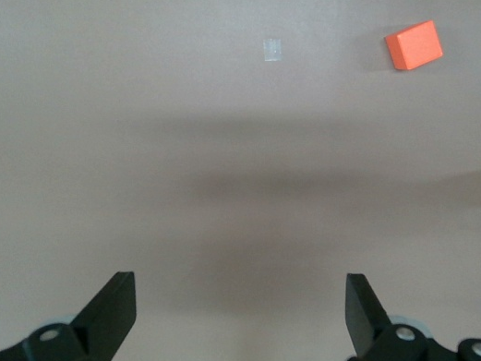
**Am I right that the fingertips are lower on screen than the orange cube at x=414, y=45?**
yes

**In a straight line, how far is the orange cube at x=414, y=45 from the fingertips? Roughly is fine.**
16 inches

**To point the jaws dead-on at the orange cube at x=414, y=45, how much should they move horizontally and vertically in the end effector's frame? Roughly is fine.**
right 8 inches / up 7 inches

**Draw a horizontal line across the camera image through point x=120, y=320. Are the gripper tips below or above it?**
above

